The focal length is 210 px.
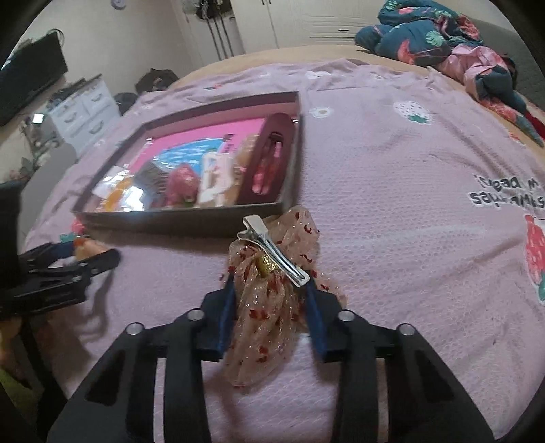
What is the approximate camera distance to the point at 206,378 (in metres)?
0.10

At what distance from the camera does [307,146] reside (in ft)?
0.71

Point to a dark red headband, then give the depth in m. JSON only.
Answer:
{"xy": [269, 160], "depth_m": 0.164}

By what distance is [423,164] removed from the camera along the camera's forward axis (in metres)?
0.17

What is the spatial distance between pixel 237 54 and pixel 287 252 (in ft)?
11.12

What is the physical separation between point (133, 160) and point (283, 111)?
27.4cm

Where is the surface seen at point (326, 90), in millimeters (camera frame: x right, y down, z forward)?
(102, -244, 317)

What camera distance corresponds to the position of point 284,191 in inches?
5.30

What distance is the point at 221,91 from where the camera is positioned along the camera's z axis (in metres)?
0.40

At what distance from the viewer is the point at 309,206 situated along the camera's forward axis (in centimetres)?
16.6

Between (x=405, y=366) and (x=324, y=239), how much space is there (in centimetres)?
10.4

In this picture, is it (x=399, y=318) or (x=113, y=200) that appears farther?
(x=113, y=200)

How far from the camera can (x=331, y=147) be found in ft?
0.68

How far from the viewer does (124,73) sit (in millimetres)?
1308

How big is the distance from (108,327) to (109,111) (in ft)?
5.45

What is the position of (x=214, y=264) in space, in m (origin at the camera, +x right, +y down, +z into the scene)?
(-0.042, 0.030, 0.149)

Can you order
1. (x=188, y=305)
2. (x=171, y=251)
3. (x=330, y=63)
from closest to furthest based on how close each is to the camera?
(x=188, y=305) → (x=171, y=251) → (x=330, y=63)

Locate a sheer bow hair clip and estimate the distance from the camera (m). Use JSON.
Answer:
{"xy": [269, 306], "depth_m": 0.097}

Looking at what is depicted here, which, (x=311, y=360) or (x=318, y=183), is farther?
(x=318, y=183)
